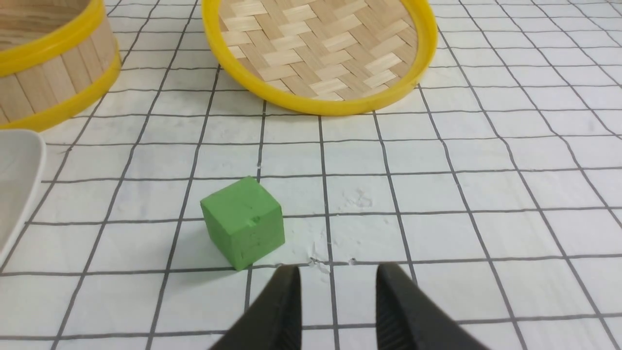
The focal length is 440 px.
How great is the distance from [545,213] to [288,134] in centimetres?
19.8

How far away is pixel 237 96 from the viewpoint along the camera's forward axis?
0.403m

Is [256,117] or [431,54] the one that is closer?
[256,117]

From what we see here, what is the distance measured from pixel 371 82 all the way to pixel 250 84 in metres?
0.111

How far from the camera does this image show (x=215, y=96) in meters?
0.402

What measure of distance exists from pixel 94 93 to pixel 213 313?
0.256 meters

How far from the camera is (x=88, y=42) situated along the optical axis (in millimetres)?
375

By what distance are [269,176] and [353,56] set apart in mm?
177

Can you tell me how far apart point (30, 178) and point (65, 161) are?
47 millimetres

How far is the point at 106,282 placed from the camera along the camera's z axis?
0.255 meters

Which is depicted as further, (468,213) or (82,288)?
(468,213)

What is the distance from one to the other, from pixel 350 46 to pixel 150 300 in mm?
307

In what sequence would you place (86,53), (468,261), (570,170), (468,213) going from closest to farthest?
1. (468,261)
2. (468,213)
3. (570,170)
4. (86,53)

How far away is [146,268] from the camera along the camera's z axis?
26.2 centimetres

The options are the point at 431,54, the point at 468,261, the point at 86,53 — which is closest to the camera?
the point at 468,261

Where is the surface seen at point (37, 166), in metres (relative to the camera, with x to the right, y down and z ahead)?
(-0.187, -0.011, 0.293)

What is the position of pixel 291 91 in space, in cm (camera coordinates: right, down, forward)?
(-2.5, -8.0, 38.7)

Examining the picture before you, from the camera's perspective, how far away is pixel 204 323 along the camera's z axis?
23.6cm

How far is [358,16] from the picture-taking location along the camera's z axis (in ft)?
1.509

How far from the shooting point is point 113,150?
0.343m

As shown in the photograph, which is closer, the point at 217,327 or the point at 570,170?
the point at 217,327

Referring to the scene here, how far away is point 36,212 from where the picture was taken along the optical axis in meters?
0.296

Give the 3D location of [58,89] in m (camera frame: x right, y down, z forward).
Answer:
(-0.213, -0.076, 0.359)
